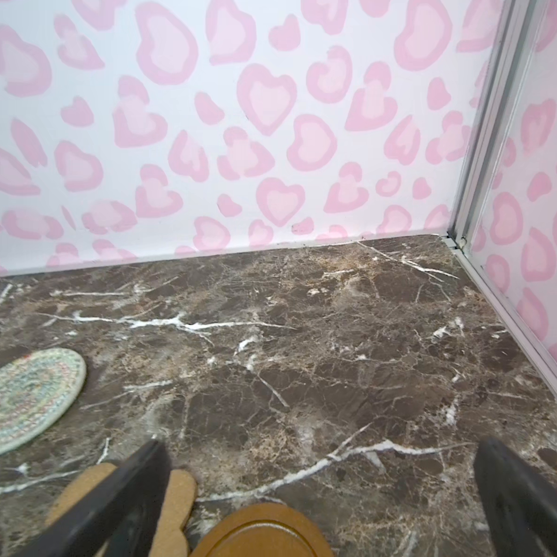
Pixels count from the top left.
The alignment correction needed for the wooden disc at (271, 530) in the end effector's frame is 3 centimetres left and 16 centimetres down.
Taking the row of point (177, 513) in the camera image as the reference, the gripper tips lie above it.
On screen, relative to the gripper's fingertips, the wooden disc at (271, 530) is lower.
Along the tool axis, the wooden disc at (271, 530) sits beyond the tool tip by 6 centimetres.
